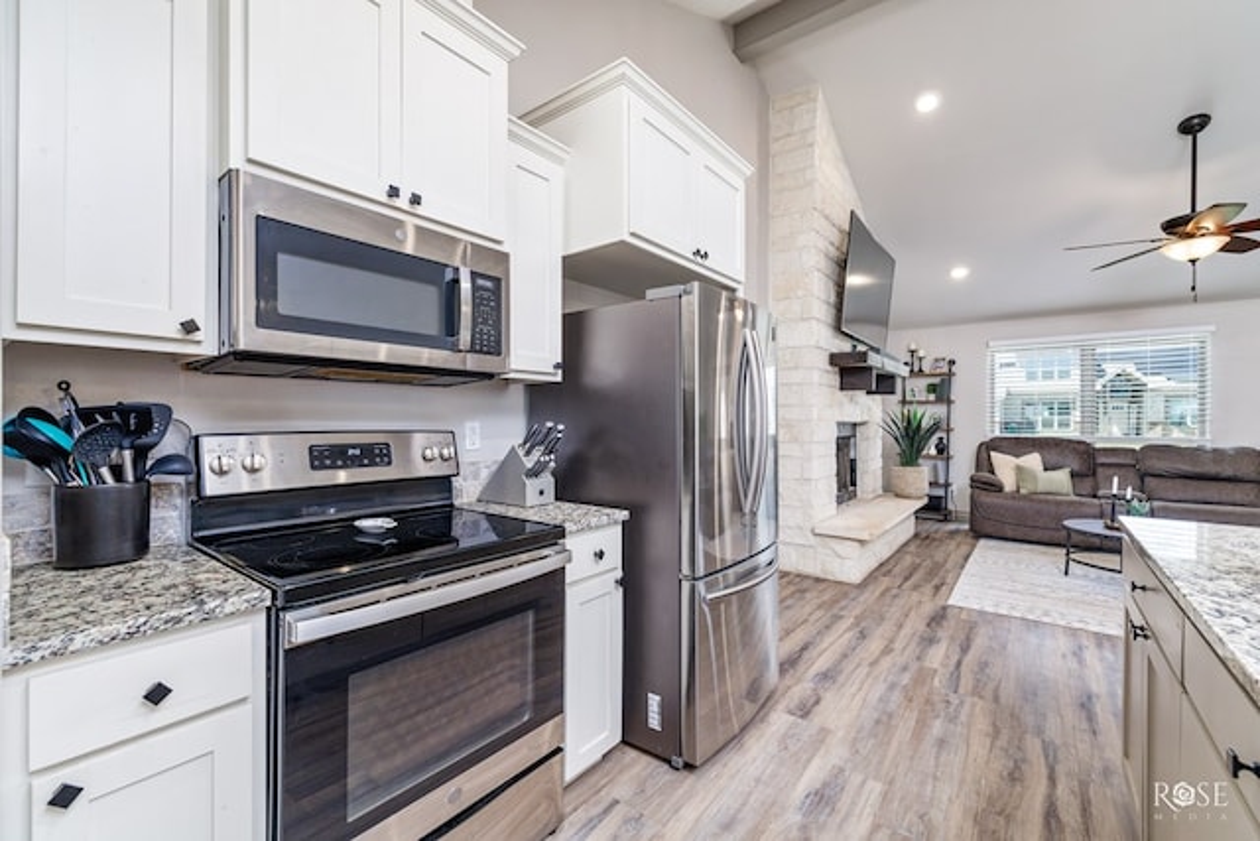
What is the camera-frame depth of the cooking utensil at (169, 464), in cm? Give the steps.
Edge pixels: (145, 470), (194, 468)
Real span across the line of sight ≈ 10.7 cm
Span in the image = sqrt((194 - 145)^2 + (470 - 468)^2) = 49 px
Focal length ≈ 560 px
Distance = focal length * real span / span in the image = 560 * 10.7 / 49 = 122.3 cm
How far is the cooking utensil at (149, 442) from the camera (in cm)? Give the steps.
Edge pixels: (157, 402), (142, 474)
Real span across the line of sight ≈ 16.0 cm
Span in the image = sqrt((157 - 142)^2 + (474 - 402)^2) = 74 px
Distance = focal length * real span / span in the image = 560 * 16.0 / 74 = 121.1 cm
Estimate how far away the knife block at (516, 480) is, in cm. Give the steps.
Edge pixels: (477, 496), (555, 496)
Real span across the line of sight ≈ 28.5 cm
Span in the image = 555 - 477 = 78 px
Distance = focal length * real span / span in the image = 560 * 28.5 / 78 = 204.6 cm
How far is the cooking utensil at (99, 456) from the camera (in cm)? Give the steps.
Edge pixels: (99, 423), (98, 484)
Real span across the line of sight ≈ 13.1 cm
Span in the image = sqrt((99 - 98)^2 + (484 - 423)^2) = 61 px
Distance = focal length * real span / span in the image = 560 * 13.1 / 61 = 120.3 cm
